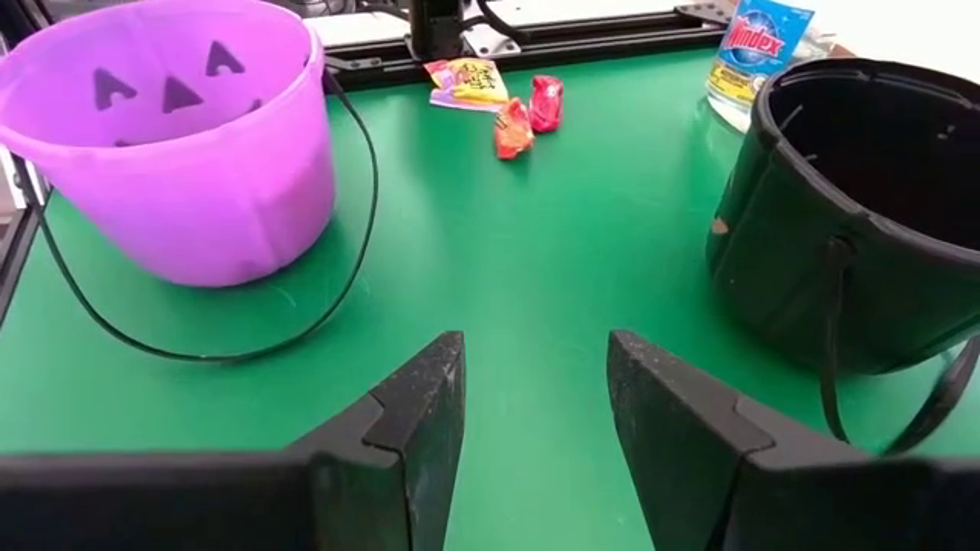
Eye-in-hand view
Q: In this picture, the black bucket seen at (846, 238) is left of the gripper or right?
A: Right.
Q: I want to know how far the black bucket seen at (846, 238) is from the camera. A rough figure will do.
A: Roughly 23 centimeters.
